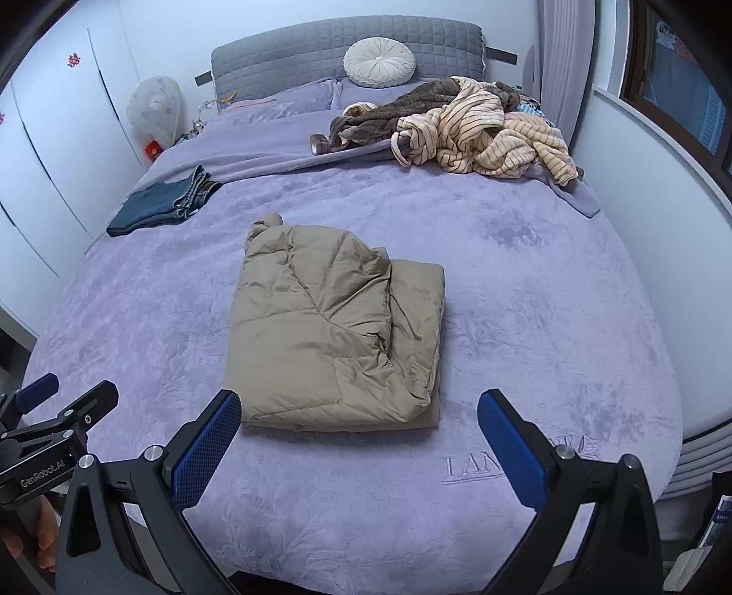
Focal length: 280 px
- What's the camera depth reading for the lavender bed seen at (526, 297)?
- That's 16.8 in.
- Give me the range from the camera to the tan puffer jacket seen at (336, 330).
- Somewhere near 12.5 in.
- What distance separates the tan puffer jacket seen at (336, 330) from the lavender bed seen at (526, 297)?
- I'd say 13.4 in.
